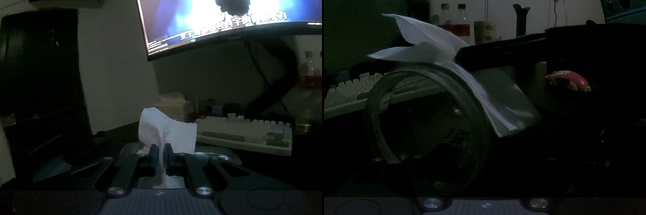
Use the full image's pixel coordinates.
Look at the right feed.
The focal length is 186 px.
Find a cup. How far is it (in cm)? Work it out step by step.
Pixel: (485, 32)
Edges: (473, 33), (496, 30)
Apparent size = sqrt((496 - 473)^2 + (33 - 30)^2) = 23 px
Physical size ≈ 7.6 cm
Depth = focal length * physical size / apparent size = 186 * 7.6 / 23 = 61.5 cm
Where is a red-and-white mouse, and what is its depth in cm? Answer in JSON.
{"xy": [567, 81], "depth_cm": 39.9}
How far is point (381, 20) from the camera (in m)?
0.451
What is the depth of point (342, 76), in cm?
35.3
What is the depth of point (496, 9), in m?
0.754
